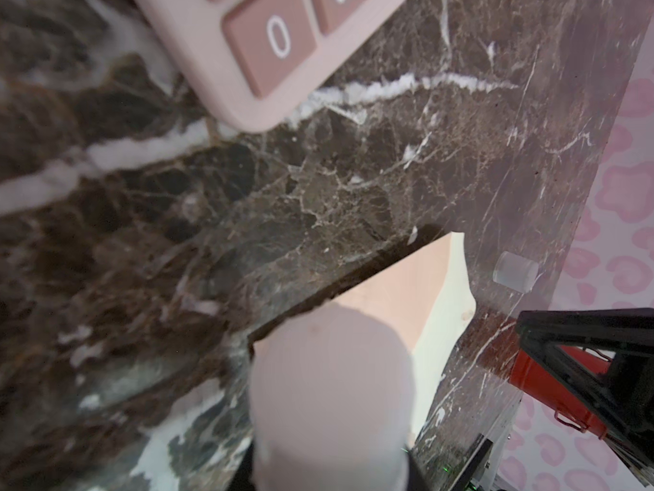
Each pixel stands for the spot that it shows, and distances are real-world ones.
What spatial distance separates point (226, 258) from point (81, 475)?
0.190 feet

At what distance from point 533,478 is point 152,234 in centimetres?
91.1

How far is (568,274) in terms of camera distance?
0.593 meters

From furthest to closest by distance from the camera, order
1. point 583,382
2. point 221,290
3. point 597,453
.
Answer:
point 597,453 → point 583,382 → point 221,290

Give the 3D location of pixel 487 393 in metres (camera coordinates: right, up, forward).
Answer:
(0.197, -0.169, 0.403)

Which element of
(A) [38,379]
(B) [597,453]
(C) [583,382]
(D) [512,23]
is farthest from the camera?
(B) [597,453]

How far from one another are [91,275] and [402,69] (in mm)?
109

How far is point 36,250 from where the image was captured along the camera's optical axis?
5.9cm

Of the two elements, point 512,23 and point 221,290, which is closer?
point 221,290

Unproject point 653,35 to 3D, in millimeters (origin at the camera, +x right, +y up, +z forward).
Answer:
(478, 287, 465)

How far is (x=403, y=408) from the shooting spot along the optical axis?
65 mm

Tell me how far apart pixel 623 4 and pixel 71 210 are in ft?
1.489

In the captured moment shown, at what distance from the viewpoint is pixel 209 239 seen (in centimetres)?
8.2

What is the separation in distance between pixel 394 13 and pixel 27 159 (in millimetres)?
103

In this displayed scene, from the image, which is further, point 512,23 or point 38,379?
point 512,23

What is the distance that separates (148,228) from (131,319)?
2.1 cm

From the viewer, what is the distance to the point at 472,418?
390 mm

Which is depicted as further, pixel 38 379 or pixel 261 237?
pixel 261 237

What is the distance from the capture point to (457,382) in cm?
29.3

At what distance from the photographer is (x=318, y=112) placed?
0.304ft

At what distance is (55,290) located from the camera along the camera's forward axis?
0.063m

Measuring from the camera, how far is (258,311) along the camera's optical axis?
101 millimetres

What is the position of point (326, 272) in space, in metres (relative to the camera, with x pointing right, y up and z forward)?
(0.000, -0.009, 0.118)
